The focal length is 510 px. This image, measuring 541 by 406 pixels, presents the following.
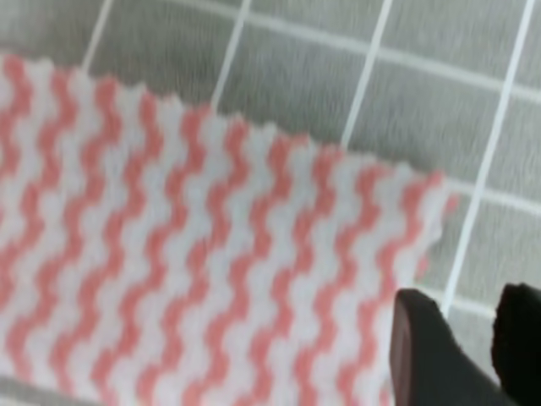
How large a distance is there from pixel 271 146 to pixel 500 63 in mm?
85

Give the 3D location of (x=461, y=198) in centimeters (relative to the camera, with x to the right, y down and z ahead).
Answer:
(6.8, -0.7, 17.6)

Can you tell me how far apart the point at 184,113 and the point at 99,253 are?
5.6 cm

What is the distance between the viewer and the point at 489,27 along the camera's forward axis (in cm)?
18.1

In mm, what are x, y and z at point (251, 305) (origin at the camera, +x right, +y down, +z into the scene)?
(-3, 29, 172)

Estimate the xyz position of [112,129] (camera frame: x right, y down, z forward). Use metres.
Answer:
(-0.052, -0.031, 0.180)

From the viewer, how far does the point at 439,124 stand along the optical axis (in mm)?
178

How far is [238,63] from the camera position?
182 mm

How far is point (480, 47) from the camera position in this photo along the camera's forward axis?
0.181 meters

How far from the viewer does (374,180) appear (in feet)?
0.571

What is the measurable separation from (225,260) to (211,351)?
1.18 inches

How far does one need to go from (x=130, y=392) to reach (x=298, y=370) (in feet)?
0.182

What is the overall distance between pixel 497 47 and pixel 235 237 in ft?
0.369

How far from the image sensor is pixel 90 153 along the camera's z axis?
0.179 meters

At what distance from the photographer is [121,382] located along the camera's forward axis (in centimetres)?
16.9

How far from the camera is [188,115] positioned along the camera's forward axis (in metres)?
0.180

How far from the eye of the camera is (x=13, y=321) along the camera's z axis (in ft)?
0.562
